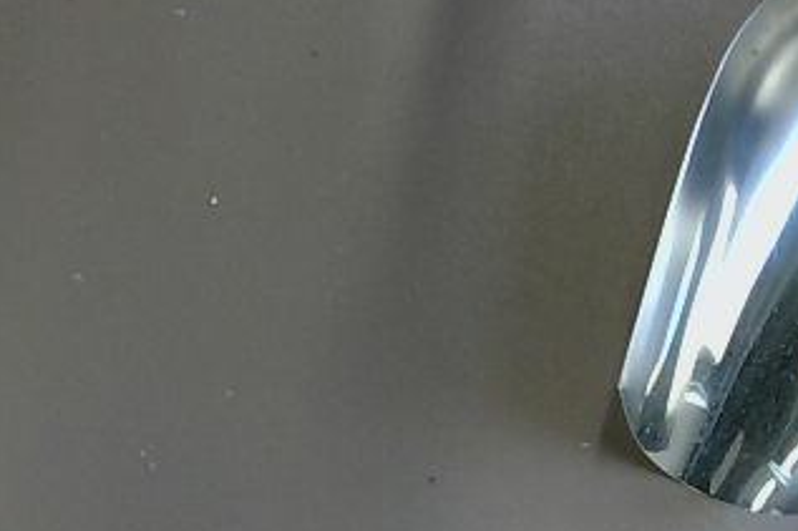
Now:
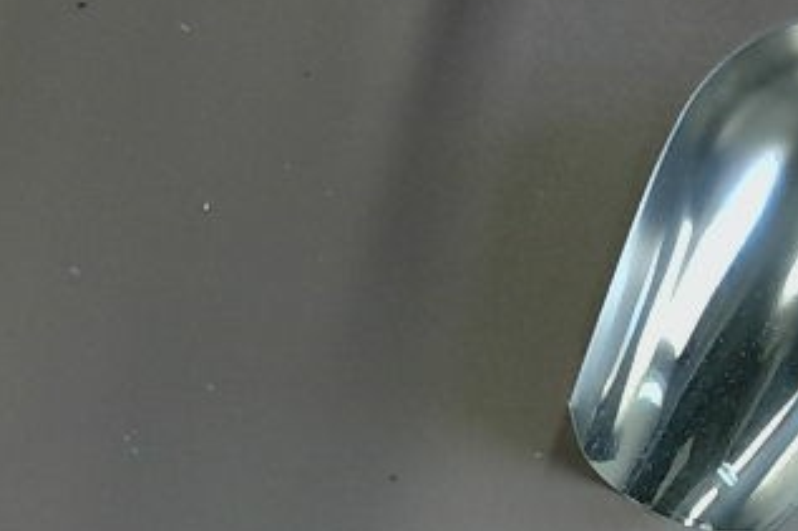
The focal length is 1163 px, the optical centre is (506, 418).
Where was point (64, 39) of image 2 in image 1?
[53, 33]
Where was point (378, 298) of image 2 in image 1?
[403, 287]
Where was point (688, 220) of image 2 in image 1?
[733, 181]
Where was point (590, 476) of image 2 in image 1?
[643, 464]
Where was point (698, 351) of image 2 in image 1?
[753, 322]
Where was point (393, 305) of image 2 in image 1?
[420, 294]
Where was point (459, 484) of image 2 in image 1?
[502, 482]
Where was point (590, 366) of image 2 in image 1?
[638, 344]
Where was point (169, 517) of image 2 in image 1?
out of view
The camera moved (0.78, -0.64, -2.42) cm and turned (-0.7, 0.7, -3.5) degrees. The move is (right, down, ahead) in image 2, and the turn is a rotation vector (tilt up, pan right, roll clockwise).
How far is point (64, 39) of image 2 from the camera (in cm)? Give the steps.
In image 1: (53, 33)
Lens distortion: small
Corrected for the turn = (53, 33) rotated by (0.7, -0.7, 3.5) degrees = (60, -12)
Parallax in y = -12 - 39 = -51 px
Pixels from centre = -12 - 418 = -430 px
Depth = (focal length · move down - pixels from centre · move ahead) / parallax = (1163 · (-0.64) - (-430) · (-2.42)) / (-51) = (-744.32 - 1040.6) / (-51) = -1784.92 / (-51) = 35.0 cm
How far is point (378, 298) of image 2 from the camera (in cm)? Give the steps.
In image 1: (403, 287)
Lens distortion: small
Corrected for the turn = (403, 287) rotated by (0.7, -0.7, 3.5) degrees = (397, 266)
Parallax in y = 266 - 298 = -32 px
Pixels from centre = 266 - 418 = -152 px
Depth = (focal length · move down - pixels from centre · move ahead) / parallax = (1163 · (-0.64) - (-152) · (-2.42)) / (-32) = (-744.32 - 367.84) / (-32) = -1112.16 / (-32) = 34.8 cm
